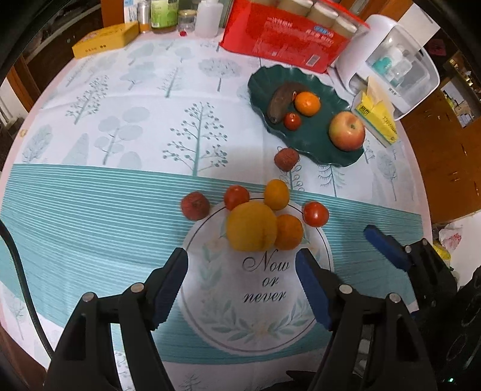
Input: Is less or more of the apple found on the photo's left half than on its right half?
Output: less
Input: Going left to right through the image, is the large yellow fruit at (251,227) the first of the apple and the large yellow fruit at (251,227) you would count?
Output: yes
Input: Cutting the print down the middle and keeping only the right piece, would you still have most of the dark red tomato at (314,212)?
Output: yes
Input: If both were identical tools, which would look smaller to this wrist camera, the apple or the large yellow fruit at (251,227)?
Output: the apple
